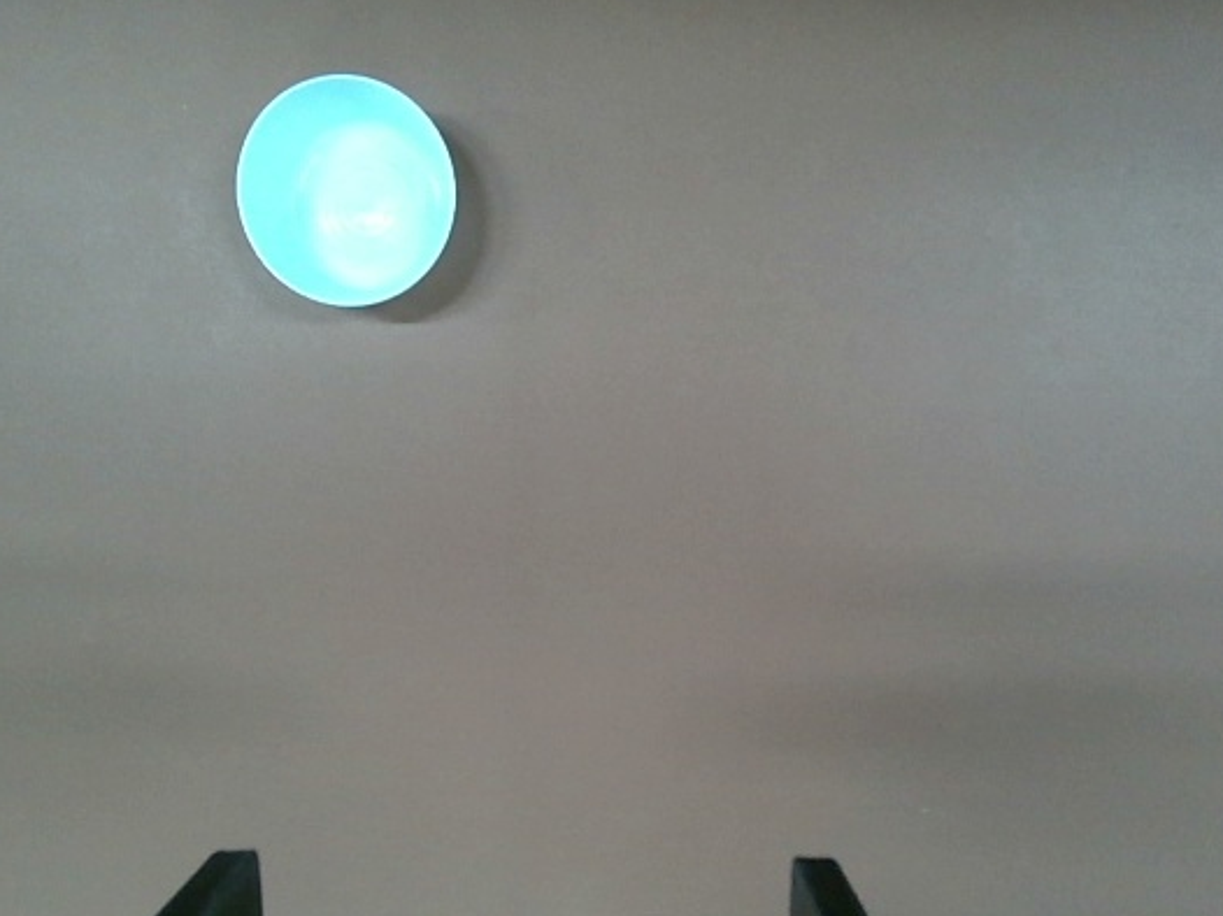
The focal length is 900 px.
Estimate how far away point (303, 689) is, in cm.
57.8
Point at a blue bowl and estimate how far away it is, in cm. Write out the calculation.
Pixel: (342, 163)
Edges: (346, 75), (346, 305)
Size in pixels = 305 - 75 = 230 px
Physical size ≈ 12.2 cm
Distance from the camera = focal length · physical size / size in pixels = 900 · 12.2 / 230 = 47.7 cm
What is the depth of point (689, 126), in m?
0.514
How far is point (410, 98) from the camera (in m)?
0.516
